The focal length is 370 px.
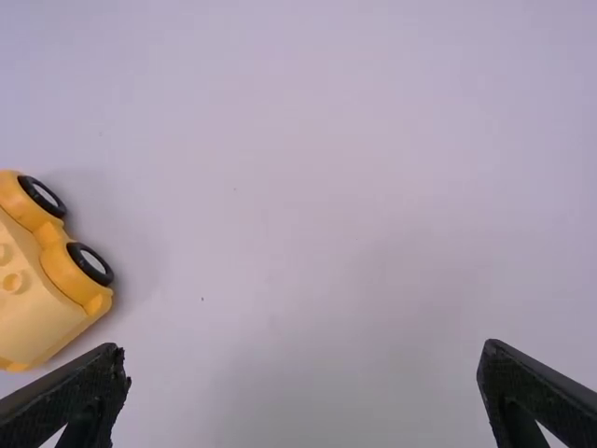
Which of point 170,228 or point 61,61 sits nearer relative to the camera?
point 170,228

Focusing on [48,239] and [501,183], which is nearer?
[48,239]

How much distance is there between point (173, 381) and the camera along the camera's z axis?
6.98 inches

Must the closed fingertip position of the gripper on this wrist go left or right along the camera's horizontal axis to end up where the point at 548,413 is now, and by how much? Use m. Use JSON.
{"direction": "right", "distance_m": 0.046}

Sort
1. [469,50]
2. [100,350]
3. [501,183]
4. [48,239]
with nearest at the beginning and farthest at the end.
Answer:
[100,350] → [48,239] → [501,183] → [469,50]

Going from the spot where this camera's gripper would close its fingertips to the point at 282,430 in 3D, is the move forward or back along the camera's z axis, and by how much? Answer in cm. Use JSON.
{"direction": "forward", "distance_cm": 7.5}

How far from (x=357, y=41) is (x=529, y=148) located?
12.3cm

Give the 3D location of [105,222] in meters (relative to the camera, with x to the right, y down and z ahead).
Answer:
(-0.107, -0.003, 0.201)

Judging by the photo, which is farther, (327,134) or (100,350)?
(327,134)

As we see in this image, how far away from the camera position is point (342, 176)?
0.206 metres

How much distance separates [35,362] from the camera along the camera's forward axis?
0.540 ft

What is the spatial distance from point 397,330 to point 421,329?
12 mm

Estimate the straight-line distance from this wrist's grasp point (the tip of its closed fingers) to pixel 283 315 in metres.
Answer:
0.091

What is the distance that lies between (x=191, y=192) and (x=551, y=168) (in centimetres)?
20.4

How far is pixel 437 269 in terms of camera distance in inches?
7.50

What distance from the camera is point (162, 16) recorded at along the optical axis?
242 millimetres

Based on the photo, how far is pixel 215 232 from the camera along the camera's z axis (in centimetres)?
19.8

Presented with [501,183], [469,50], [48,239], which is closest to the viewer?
[48,239]

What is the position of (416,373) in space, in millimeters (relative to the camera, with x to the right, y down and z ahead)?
(57, 70, 176)

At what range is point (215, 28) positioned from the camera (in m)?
0.238

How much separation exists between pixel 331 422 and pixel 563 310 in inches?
5.09

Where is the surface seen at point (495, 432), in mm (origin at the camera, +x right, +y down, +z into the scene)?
(47, 49, 87)

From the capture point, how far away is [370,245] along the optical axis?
0.195 m

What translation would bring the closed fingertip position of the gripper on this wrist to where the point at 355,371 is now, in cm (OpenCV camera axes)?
(2.7, 3.5, 8.2)

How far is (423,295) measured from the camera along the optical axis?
0.187m

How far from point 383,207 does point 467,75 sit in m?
0.104

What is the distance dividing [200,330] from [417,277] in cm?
11.4
